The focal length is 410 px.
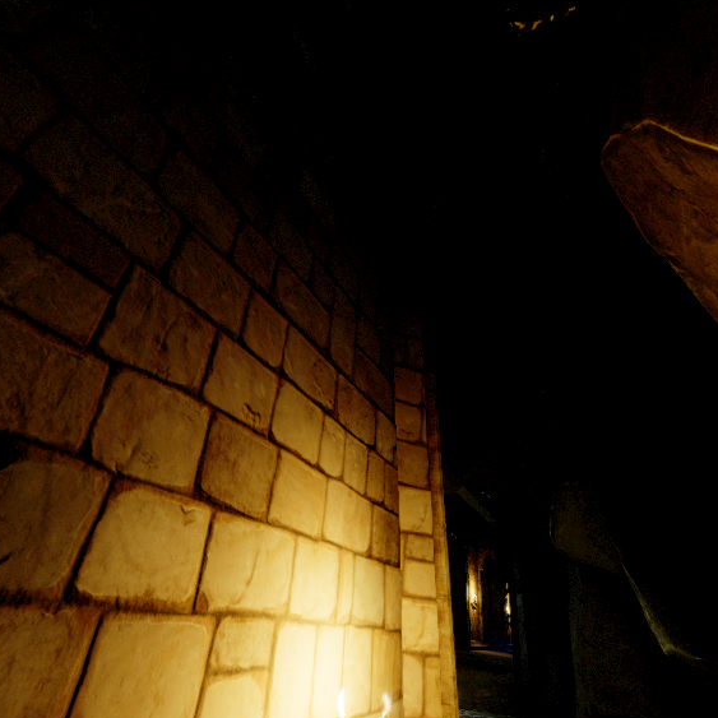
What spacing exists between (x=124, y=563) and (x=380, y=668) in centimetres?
179

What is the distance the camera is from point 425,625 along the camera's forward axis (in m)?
2.71

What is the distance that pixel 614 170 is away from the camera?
2164 mm

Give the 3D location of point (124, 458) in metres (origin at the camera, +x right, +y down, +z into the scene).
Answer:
(-0.71, 0.30, 1.24)

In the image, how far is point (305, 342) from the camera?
2.31 m

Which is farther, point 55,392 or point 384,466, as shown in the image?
point 384,466

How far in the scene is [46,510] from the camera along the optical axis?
1.03 m

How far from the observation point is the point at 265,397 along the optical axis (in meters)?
1.89

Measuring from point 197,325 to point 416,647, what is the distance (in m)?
2.43

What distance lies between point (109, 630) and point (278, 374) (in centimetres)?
115

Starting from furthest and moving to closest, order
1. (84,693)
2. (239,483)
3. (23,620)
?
(239,483) → (84,693) → (23,620)

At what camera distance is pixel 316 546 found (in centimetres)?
202

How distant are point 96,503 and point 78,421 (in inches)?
9.2

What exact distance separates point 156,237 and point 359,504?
1816 millimetres

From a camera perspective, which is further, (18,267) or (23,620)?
(18,267)

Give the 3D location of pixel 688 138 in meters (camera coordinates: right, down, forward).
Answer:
(1.09, -0.73, 1.36)

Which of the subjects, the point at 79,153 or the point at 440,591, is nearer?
the point at 79,153

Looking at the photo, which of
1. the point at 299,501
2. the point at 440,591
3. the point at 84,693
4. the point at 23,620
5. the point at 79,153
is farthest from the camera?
the point at 440,591

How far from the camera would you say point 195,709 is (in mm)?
1286

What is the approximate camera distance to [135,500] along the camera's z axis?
125 centimetres

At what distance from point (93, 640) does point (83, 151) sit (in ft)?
4.77

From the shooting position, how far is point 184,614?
1.31m

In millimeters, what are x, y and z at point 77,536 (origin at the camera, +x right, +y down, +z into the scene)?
(-748, 469, 1082)
